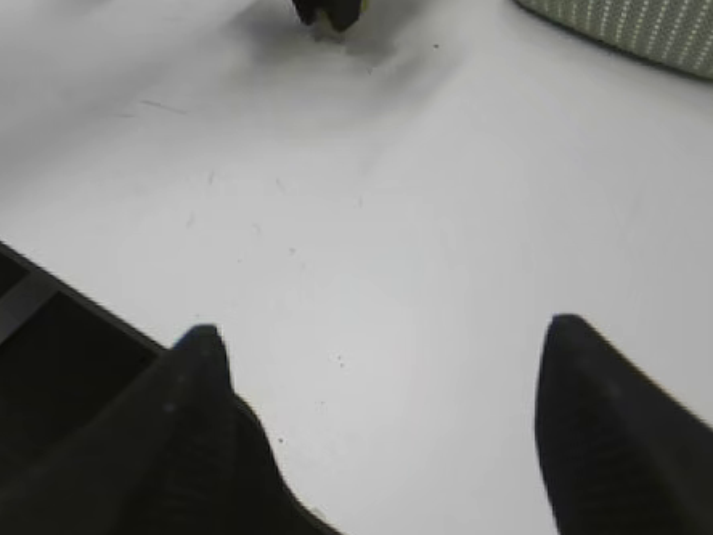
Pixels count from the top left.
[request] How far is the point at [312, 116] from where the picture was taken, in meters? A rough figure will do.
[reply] I'd estimate 0.47 m.
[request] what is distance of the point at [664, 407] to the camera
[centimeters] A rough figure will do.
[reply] Roughly 9 cm from the viewpoint.
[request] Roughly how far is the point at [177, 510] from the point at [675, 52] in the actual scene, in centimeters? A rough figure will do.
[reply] Straight line: 46 cm.
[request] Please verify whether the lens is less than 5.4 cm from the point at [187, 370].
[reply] no
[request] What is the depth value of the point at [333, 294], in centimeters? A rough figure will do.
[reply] The camera is 40 cm from the point at [333, 294].
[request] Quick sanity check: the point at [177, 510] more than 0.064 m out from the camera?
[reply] yes
